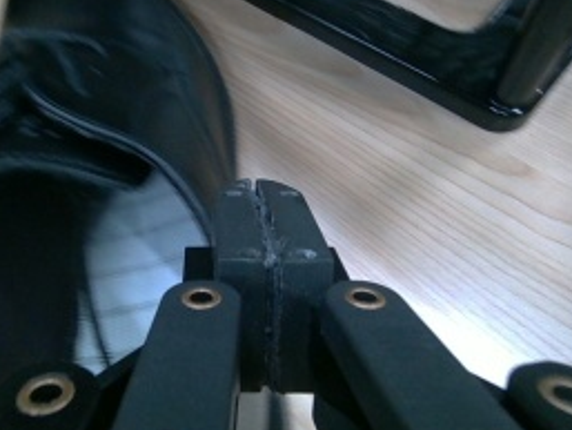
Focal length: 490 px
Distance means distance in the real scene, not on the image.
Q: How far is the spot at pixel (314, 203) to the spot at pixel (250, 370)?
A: 13.3 centimeters
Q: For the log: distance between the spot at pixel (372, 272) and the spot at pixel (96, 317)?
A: 11.5 centimeters
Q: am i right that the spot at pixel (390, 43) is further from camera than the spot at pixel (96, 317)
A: Yes
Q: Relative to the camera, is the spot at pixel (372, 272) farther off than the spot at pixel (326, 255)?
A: Yes
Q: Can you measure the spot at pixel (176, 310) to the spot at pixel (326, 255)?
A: 2.7 centimeters
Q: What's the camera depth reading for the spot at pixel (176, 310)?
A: 6.9 centimeters
